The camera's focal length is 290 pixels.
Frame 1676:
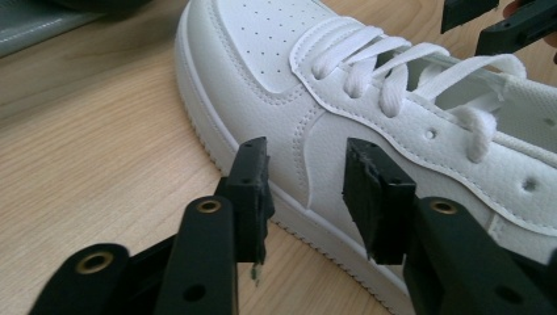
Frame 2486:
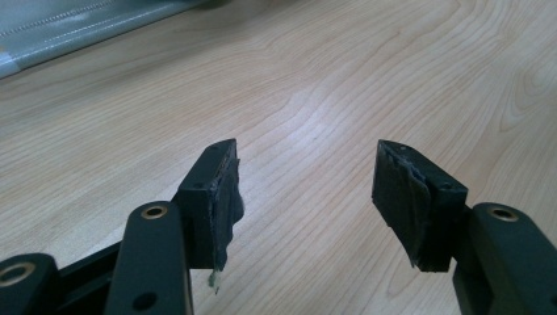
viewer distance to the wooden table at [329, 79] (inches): 8.9
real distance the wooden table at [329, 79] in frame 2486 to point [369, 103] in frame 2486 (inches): 1.5
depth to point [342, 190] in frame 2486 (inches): 7.1
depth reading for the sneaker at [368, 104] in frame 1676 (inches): 4.3
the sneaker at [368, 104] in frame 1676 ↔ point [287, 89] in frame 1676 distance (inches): 1.3
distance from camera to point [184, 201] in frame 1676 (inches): 5.8
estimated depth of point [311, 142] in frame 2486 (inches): 7.6
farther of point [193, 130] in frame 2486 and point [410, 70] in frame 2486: point [410, 70] in frame 2486
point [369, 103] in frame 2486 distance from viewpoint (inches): 8.8
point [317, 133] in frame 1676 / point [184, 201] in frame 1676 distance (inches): 3.1
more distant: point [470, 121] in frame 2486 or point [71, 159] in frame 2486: point [470, 121] in frame 2486
